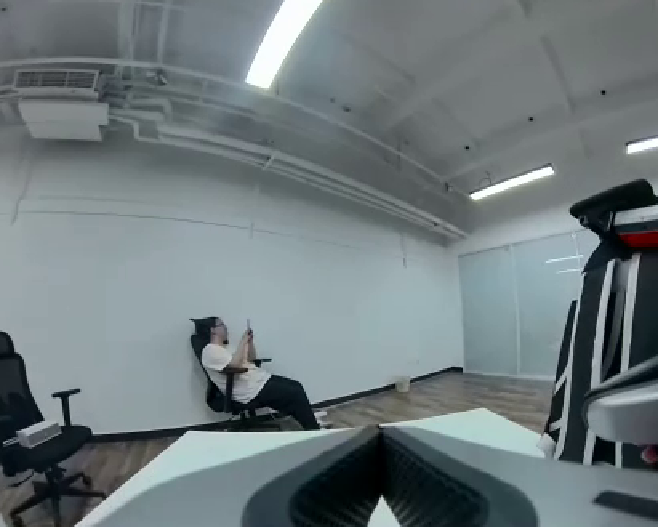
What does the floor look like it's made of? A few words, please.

Wood or wood-look planks

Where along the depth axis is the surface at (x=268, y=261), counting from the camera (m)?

2.64 meters.

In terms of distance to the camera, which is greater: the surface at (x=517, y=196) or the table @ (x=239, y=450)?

The surface at (x=517, y=196).

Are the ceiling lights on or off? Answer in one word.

On

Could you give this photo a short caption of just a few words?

Person leaning back in an office chair

